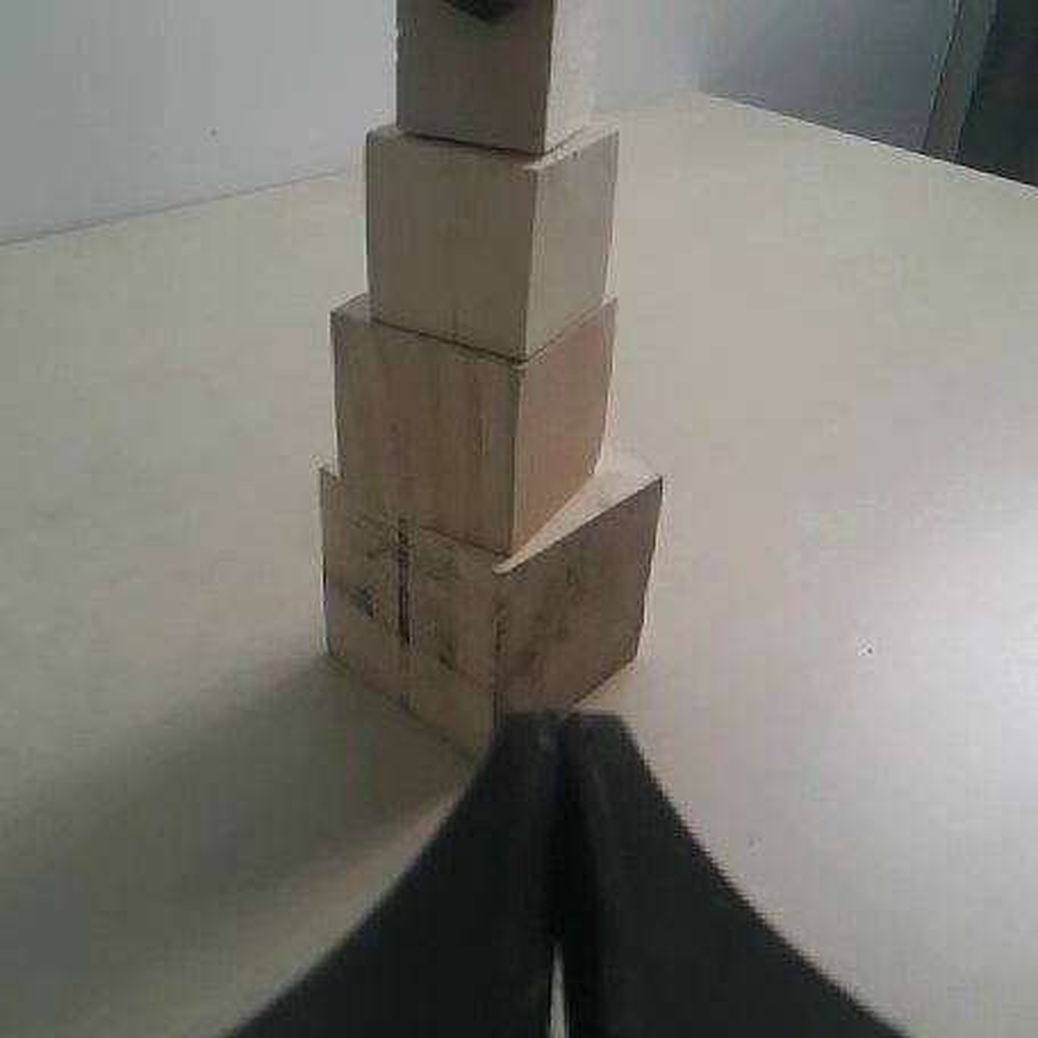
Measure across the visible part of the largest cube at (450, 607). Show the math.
Physical size ≈ 10.9 cm
Opposite edges: (328, 616), (644, 593)
Size in the image = √((644 - 328)² + (616 - 593)²) = 317 px
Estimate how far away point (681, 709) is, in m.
0.39
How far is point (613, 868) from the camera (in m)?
0.09
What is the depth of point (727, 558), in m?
0.46
